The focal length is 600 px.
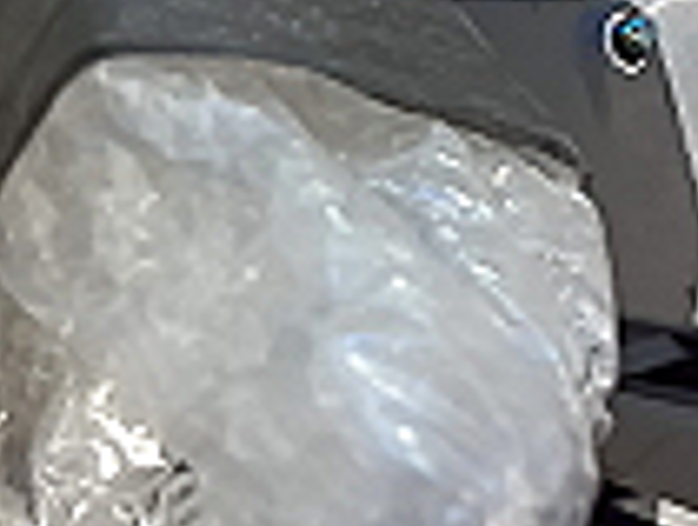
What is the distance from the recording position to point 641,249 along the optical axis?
0.562m

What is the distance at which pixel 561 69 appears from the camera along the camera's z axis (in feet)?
1.799

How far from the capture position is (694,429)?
0.727 ft

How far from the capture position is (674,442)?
0.738ft

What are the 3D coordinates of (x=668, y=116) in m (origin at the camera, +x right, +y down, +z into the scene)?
(0.299, -0.138, 0.596)

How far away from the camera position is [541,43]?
0.546 meters

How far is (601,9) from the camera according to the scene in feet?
1.867

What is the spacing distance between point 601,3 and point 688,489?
48.1 cm

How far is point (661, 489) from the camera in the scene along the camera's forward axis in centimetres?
23.1

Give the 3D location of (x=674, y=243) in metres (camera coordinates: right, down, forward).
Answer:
(0.299, -0.018, 0.581)

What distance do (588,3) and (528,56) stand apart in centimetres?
8.8

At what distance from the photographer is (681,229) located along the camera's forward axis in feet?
1.930

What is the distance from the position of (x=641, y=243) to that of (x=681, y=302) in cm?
7.0

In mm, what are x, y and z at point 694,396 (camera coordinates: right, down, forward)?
(128, 50, 232)

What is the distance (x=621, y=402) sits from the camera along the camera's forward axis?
236mm
